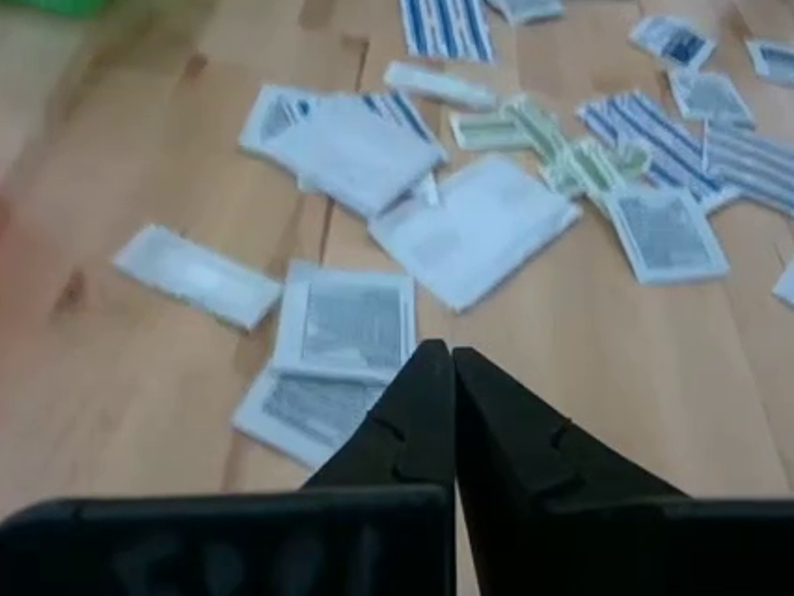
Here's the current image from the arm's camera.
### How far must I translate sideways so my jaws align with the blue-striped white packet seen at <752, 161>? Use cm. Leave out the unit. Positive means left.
-17.9

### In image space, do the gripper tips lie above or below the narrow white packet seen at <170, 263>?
below

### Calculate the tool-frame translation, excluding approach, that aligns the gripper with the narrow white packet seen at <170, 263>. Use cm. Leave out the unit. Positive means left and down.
9.7, 2.1

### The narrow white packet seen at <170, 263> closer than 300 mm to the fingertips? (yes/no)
yes

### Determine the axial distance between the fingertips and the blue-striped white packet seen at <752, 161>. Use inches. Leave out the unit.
9.0

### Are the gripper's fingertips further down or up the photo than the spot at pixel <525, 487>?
up

